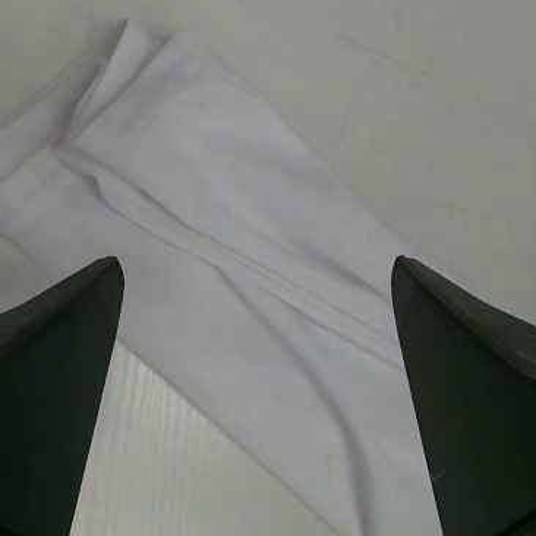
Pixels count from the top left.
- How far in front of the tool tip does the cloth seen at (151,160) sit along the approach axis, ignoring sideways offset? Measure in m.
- 0.107 m
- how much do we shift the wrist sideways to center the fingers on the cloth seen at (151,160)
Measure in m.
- left 0.049 m
